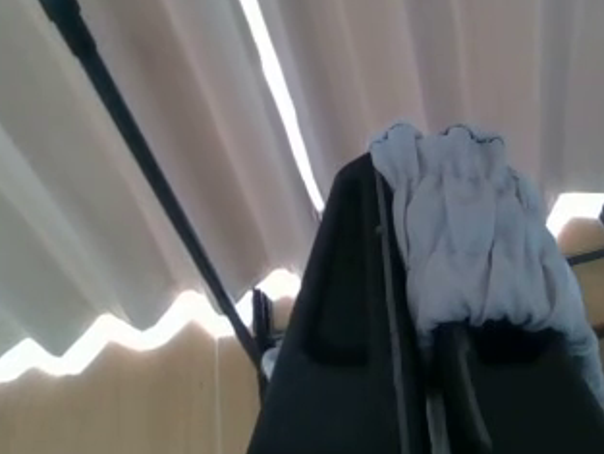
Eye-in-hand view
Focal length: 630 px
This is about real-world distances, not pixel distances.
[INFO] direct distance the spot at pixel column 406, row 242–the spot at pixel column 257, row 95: 0.890 m
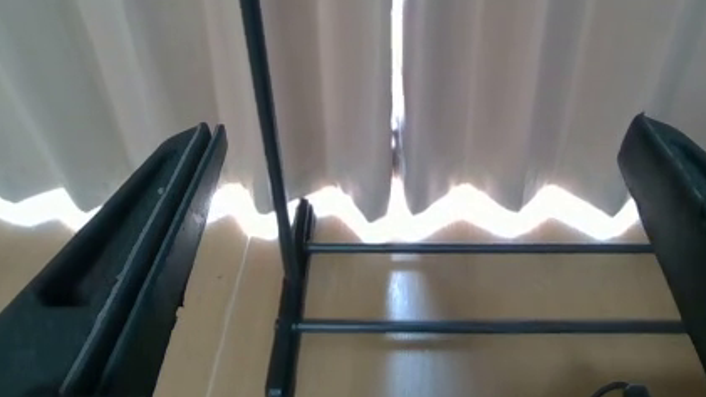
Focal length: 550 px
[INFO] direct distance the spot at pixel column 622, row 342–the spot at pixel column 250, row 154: 0.705 m
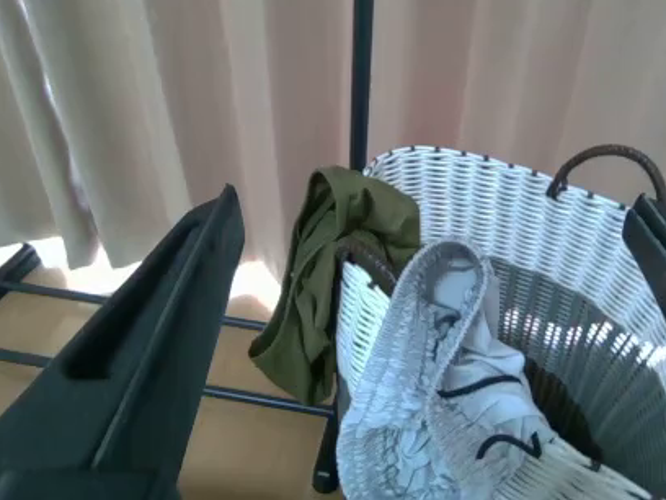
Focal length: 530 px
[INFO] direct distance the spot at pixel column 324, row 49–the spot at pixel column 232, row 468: 0.639 m
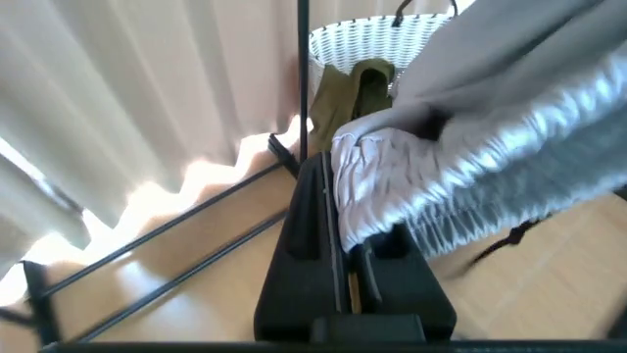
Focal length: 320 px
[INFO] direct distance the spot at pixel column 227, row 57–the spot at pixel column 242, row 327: 0.666 m
